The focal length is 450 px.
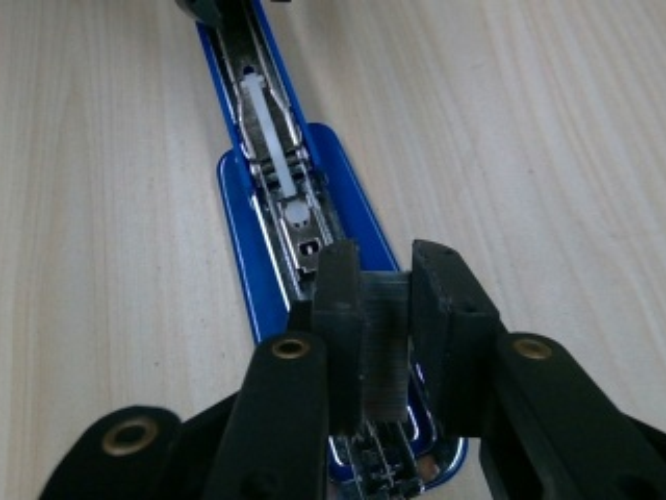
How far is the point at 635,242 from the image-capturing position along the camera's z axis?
16.3 cm

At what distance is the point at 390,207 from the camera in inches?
6.82

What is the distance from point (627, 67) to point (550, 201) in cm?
7.2

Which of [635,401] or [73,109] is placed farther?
[73,109]

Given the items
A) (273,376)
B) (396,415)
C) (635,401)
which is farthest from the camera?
(635,401)

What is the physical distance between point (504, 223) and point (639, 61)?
97 millimetres

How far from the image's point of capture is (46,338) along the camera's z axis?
0.166m

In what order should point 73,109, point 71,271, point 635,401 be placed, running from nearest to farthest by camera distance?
point 635,401
point 71,271
point 73,109

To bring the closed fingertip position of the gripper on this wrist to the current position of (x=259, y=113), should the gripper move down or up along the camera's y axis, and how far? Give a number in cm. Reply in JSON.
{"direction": "up", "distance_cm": 5.4}

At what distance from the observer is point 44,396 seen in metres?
0.160

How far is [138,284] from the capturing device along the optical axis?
17.0cm

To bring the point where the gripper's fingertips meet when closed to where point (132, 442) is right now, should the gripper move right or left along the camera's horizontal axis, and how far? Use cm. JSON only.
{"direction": "left", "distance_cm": 3.7}

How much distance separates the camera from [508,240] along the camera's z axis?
6.55 inches

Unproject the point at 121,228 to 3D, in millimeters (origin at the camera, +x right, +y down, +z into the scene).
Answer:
(-82, -8, 177)

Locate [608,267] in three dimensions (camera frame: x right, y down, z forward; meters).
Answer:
(0.100, 0.006, 0.161)

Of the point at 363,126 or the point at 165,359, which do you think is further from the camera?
the point at 363,126

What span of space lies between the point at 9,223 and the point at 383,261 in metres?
0.148

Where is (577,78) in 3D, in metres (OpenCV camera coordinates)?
(0.102, -0.072, 0.185)

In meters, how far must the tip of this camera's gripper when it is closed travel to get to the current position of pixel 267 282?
0.055

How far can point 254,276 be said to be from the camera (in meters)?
0.156

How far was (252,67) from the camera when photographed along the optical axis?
0.157 m

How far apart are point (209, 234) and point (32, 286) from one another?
6.9cm

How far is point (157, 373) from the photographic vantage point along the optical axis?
0.525ft

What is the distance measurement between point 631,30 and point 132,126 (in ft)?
0.713

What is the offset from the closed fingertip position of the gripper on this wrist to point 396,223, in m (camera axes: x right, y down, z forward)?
(0.012, -0.018, 0.059)

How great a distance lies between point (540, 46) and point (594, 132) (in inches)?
1.78

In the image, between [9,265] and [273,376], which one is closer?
[273,376]
